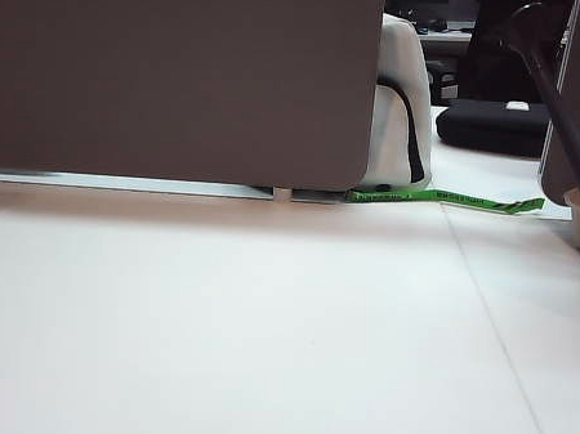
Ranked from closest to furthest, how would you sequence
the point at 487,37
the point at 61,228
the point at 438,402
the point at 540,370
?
the point at 438,402 → the point at 540,370 → the point at 61,228 → the point at 487,37

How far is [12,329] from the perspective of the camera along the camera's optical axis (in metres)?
0.44

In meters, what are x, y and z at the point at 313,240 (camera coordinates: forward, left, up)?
(0.619, -0.025, -0.025)

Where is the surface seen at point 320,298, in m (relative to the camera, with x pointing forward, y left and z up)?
(0.504, -0.026, -0.070)

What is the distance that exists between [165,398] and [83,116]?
1.439 feet

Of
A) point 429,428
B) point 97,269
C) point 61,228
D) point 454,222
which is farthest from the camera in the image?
point 454,222

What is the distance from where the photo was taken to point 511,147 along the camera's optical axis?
3.264 feet

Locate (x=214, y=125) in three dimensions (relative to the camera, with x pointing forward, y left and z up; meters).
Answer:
(0.691, 0.089, 0.108)

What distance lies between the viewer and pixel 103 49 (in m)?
0.67

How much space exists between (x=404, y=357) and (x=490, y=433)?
8.5 centimetres

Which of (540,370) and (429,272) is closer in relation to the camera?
(540,370)

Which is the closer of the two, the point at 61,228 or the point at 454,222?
the point at 61,228

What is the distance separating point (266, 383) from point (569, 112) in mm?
421

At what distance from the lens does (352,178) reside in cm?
70.2

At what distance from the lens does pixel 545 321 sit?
1.600ft

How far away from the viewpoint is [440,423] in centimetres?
36.4

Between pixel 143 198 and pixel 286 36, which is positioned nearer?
pixel 286 36

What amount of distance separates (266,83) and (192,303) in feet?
0.95

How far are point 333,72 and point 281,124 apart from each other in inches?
3.24

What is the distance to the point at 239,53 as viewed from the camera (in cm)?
65.5

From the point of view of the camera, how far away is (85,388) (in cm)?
37.8

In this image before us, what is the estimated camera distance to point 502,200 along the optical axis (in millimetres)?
772

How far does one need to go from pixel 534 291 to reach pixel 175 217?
37.9 cm
